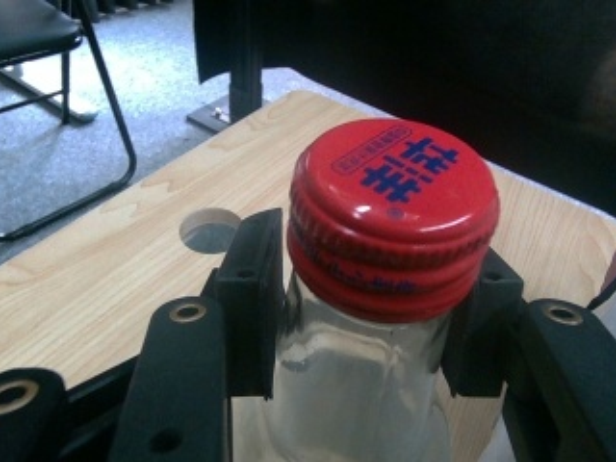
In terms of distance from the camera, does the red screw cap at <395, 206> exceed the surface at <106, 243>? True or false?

False.

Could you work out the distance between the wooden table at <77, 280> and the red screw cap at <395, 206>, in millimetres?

274 mm.

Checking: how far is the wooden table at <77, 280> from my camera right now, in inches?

11.0 in.

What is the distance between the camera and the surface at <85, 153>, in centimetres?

128.6 cm.

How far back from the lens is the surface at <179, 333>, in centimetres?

6.8 cm.

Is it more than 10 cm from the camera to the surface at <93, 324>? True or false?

True.

